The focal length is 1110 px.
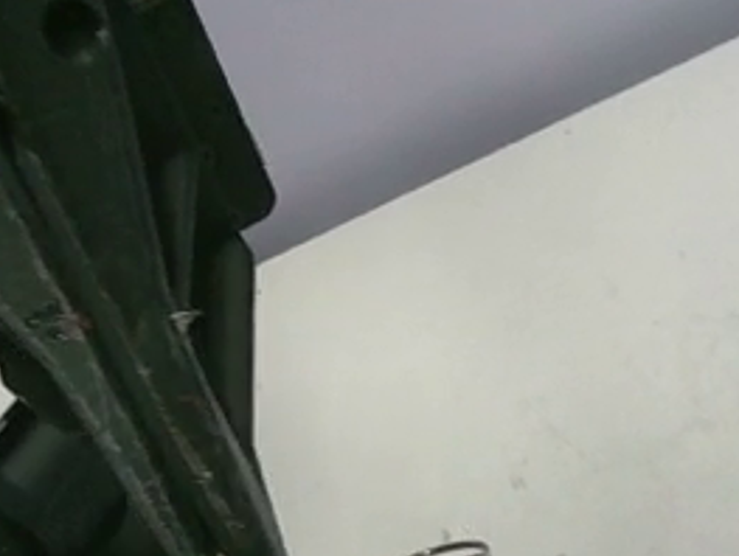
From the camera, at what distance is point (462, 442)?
585 millimetres

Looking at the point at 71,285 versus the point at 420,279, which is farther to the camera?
the point at 420,279

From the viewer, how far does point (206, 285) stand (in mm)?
181

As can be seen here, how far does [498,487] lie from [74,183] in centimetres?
43.6

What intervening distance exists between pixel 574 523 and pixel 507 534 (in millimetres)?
33

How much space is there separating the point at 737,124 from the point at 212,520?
0.619m

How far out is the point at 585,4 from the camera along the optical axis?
2.574 feet

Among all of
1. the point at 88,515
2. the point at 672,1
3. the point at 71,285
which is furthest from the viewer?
the point at 672,1

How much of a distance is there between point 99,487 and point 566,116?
46.7cm

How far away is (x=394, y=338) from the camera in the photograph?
67.0cm

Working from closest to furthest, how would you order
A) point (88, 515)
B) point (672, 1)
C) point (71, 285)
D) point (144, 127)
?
1. point (71, 285)
2. point (144, 127)
3. point (88, 515)
4. point (672, 1)

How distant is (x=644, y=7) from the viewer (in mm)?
796

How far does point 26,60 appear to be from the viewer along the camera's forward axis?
145 mm

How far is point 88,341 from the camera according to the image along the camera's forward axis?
14.4 cm

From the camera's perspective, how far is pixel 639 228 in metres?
0.655

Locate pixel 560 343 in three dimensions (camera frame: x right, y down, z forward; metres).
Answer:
(0.106, 0.037, 0.610)

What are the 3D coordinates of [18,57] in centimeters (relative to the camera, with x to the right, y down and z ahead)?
(-4.6, -2.9, 14.5)

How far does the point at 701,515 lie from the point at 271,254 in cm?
43.7

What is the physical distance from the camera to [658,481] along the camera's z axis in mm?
517

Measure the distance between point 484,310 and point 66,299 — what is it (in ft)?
1.714

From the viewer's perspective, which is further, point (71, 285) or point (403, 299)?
point (403, 299)

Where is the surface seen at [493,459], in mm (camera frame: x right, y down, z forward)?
(64, 94, 569)

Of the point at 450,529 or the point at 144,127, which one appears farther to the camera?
the point at 450,529
